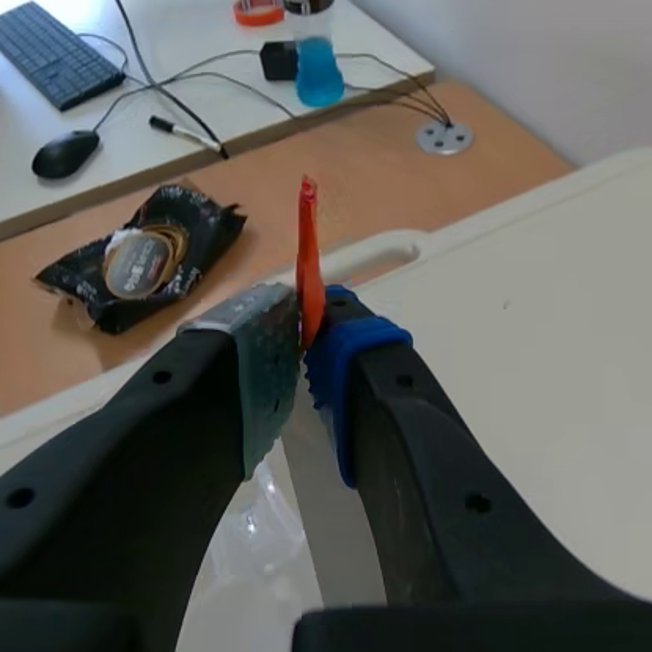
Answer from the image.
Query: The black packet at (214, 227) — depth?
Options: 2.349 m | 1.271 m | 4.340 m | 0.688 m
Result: 0.688 m
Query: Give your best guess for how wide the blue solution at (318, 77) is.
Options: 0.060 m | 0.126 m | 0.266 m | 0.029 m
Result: 0.060 m
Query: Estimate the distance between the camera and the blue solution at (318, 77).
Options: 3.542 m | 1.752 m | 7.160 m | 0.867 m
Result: 0.867 m
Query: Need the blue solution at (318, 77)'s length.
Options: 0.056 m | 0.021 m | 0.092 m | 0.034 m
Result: 0.092 m
